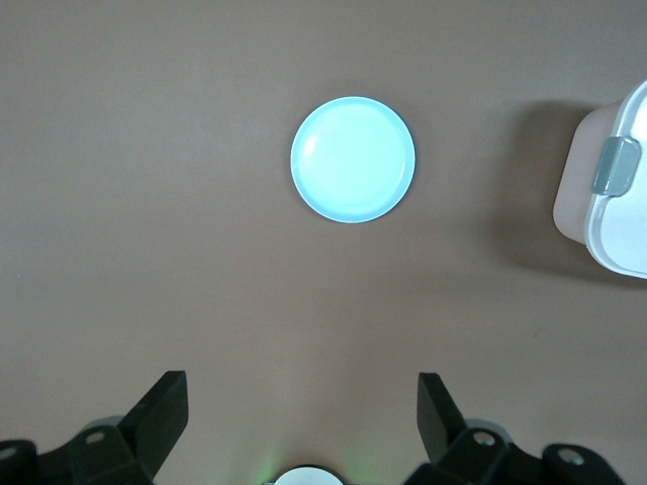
Would you say the light blue plate @ column 354, row 154 is wider than 10 centimetres? Return a boolean.
True
Can you tell how far the light blue plate @ column 354, row 154 is from the camera?
About 59.6 centimetres.
